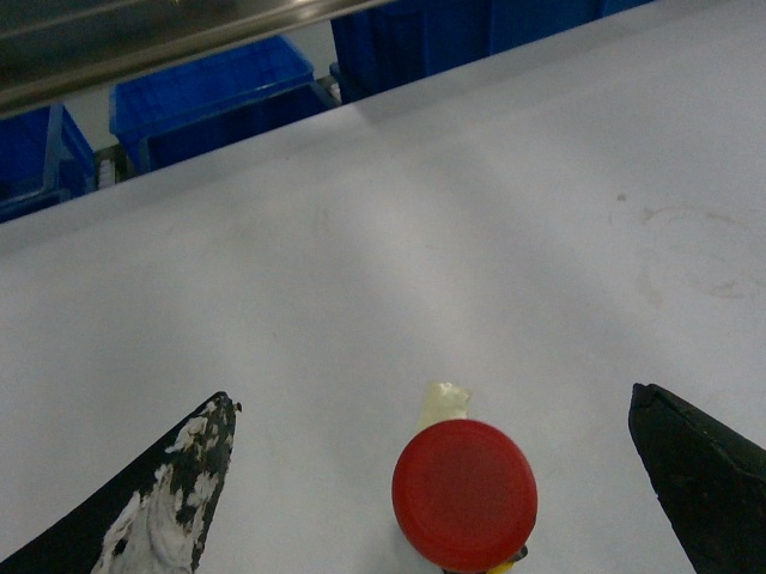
whats the distance gripper tips -> the red button located at [463, 490]
A) 1.9 in
B) 1.3 in
B) 1.3 in
whats the distance gripper tips -> the shiny metal rail located at [62, 47]
A) 9.8 in
B) 15.0 in
C) 6.4 in
A) 9.8 in
